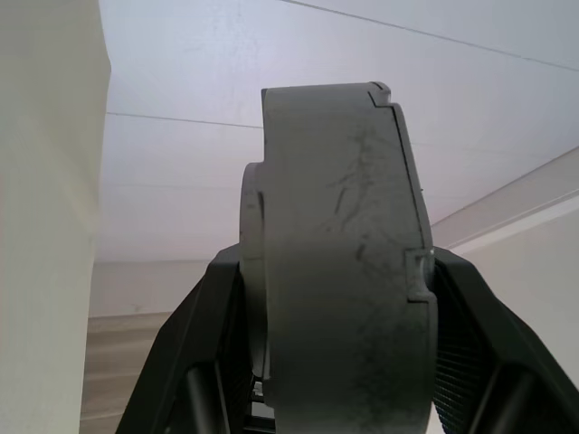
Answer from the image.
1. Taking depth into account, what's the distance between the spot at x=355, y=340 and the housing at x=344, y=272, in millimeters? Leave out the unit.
13
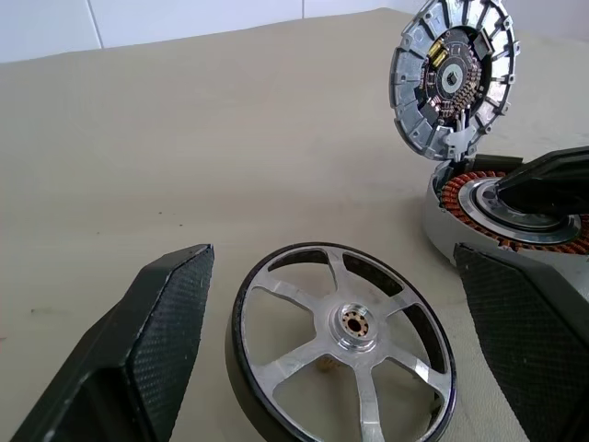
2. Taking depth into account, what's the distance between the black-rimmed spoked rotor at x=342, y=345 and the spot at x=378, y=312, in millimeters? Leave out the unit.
21
